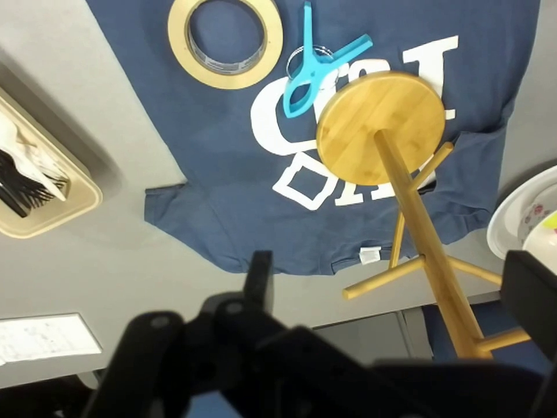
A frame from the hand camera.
checking depth order, the surface at 223,194 or the surface at 326,318 nearer the camera?

surface at 223,194

Not the pixel distance, the real one: how far is the surface at 223,194 from the surface at 127,172? I need it in cm. Just the number.

12.9

Need to know the nearer one: the surface at 131,378 or the surface at 171,305.

surface at 131,378

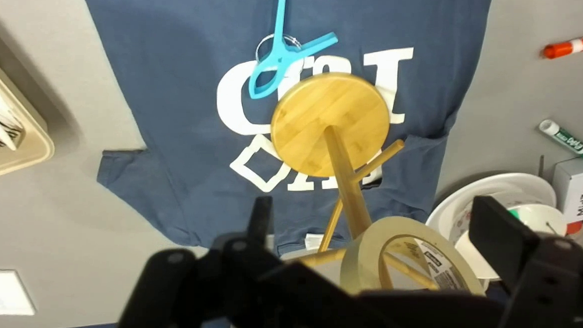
checking depth order, the surface at 292,294 or the surface at 384,84 nearer the camera?

surface at 292,294

Not the pixel distance, the real one: how far is the surface at 104,112 from the surface at 292,294? I need it in cm. Just the number.

47.9

Need to know the nearer one: the surface at 47,300 or the surface at 515,115.

surface at 515,115

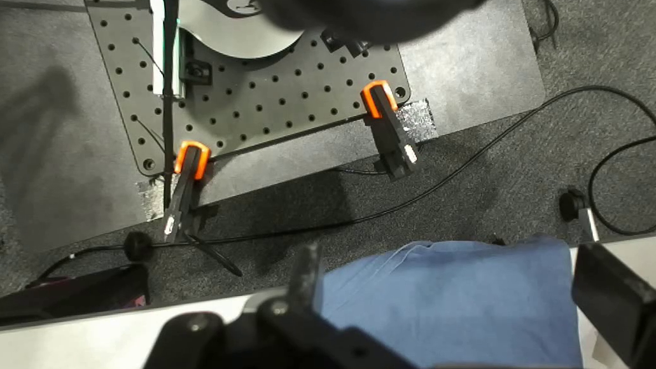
checking depth order, the surface at 9,128 or the surface at 637,200 nearer the camera?

surface at 9,128

Not the pixel distance, the real one: how far is the surface at 9,128 from the surface at 315,198? I need it in cm. Just the number.

86.6

Need to know the nearer one: the surface at 284,261 or the surface at 527,61.

surface at 527,61

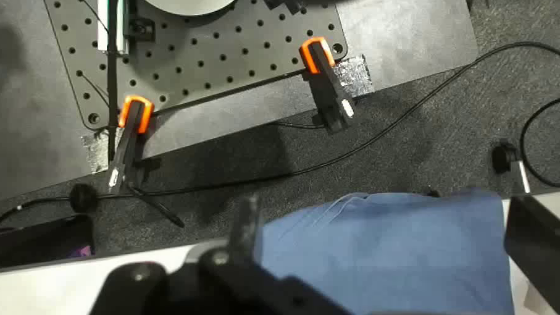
checking depth order, the surface at 355,156 or the surface at 338,126 nearer the camera?

surface at 338,126

Not the pixel distance, the real one: how far is the surface at 252,3 from the surface at 383,36? I need it in cm. Just the number.

16.2

Need to know the nearer one: the surface at 517,37 or the surface at 207,56.

surface at 207,56

